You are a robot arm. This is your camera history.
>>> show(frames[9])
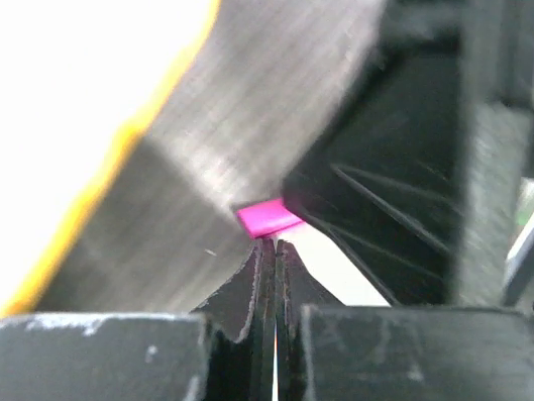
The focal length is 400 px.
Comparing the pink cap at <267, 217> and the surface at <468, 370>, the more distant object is the pink cap at <267, 217>.
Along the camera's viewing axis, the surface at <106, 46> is 12.9 centimeters out.
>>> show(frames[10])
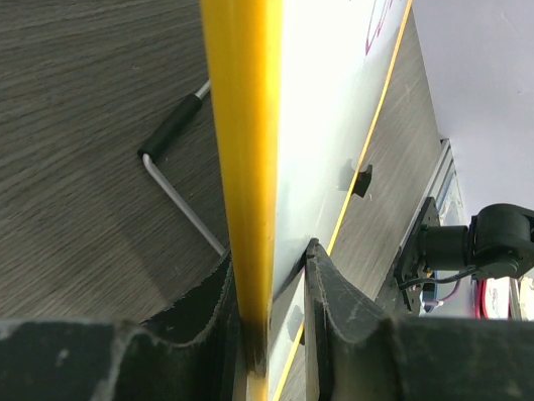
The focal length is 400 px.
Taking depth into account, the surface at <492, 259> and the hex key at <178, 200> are 40.6 centimeters apart.
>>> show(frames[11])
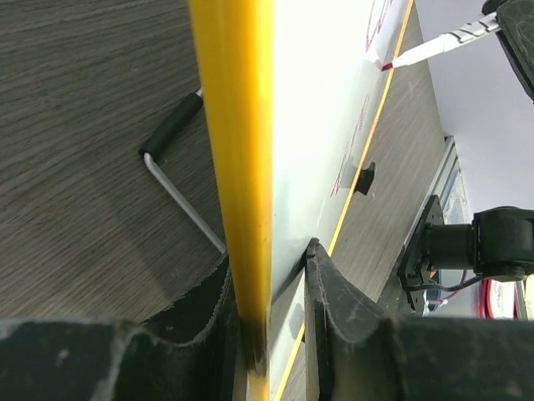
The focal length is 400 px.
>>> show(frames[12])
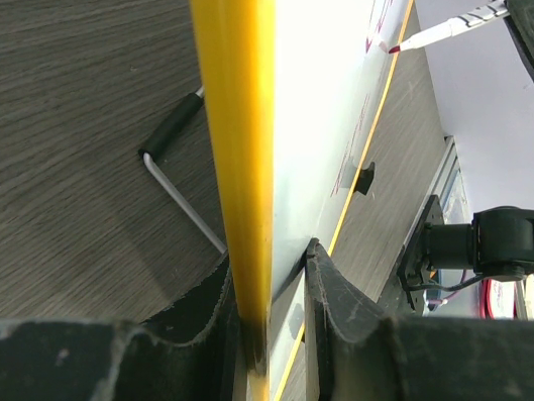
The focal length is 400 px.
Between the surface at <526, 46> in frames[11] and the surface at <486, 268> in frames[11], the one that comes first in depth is the surface at <526, 46> in frames[11].
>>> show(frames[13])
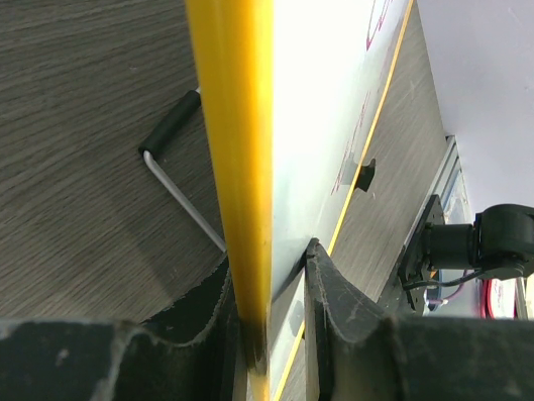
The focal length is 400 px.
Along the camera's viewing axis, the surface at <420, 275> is 50.9 centimeters out.
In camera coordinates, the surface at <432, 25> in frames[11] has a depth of 65.9 centimeters.
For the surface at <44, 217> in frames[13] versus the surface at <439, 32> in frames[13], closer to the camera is the surface at <44, 217> in frames[13].
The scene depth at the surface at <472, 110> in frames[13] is 67.9 centimeters.
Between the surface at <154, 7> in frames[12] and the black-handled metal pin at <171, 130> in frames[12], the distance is 7.0 centimeters.
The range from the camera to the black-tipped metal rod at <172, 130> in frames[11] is 22.2 centimeters.
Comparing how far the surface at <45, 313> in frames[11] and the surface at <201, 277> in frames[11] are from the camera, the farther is the surface at <201, 277> in frames[11].
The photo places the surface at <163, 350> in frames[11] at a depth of 4.3 centimeters.
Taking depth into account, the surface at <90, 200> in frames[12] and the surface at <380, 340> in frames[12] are 17.4 centimeters apart.
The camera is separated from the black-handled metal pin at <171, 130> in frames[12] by 22.1 centimeters.
